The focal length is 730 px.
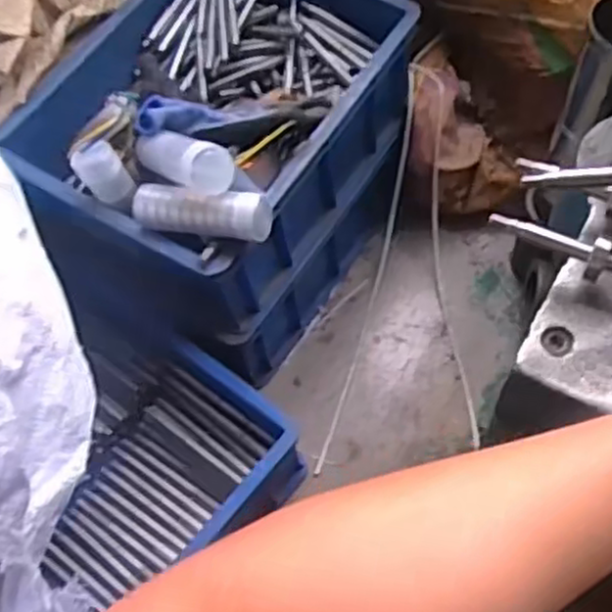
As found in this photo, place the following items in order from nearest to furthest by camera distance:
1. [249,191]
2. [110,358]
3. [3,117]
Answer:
[249,191] < [3,117] < [110,358]

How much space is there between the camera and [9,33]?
84.2 centimetres

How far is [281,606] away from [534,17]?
798mm

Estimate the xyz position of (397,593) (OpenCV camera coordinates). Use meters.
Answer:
(0.035, 0.109, 0.267)

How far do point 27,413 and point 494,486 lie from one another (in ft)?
1.392

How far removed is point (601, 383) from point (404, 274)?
22.52 inches

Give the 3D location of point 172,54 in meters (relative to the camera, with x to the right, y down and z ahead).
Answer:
(-0.148, -0.290, 0.902)

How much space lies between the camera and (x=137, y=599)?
289 millimetres

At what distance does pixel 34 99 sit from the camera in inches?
33.05

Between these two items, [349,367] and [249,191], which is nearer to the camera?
[249,191]

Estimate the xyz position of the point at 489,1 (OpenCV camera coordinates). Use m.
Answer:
(0.225, -0.364, 0.882)

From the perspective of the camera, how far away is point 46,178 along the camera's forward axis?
0.818 meters

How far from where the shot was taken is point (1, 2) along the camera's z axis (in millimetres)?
860

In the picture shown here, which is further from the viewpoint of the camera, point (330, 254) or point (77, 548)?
point (330, 254)

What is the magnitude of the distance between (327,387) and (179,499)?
227 millimetres

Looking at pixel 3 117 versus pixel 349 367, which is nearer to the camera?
pixel 3 117

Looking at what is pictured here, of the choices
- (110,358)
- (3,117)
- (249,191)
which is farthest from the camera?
(110,358)

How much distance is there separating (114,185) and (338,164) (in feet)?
0.827

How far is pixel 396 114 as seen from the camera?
922 mm

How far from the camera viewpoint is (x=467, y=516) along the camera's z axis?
0.924 ft

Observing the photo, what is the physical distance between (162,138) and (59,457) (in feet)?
1.022

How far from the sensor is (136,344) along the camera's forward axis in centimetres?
91.8

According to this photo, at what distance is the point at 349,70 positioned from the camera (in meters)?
0.882
